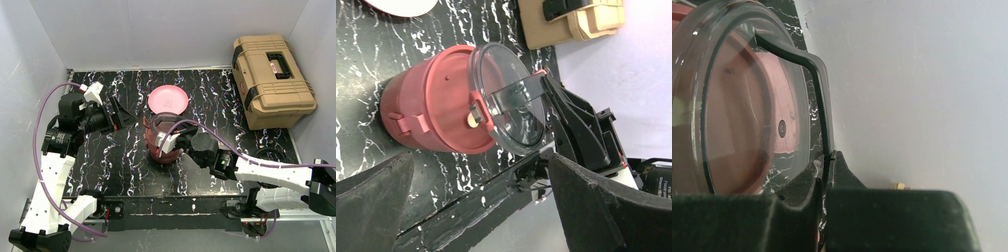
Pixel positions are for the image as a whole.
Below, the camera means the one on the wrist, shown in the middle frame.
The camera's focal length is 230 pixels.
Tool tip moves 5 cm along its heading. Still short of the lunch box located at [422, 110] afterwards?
yes
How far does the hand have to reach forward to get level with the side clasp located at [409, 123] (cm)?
11.1
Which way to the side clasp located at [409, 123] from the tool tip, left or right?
left
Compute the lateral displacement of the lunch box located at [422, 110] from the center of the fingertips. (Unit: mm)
68 left
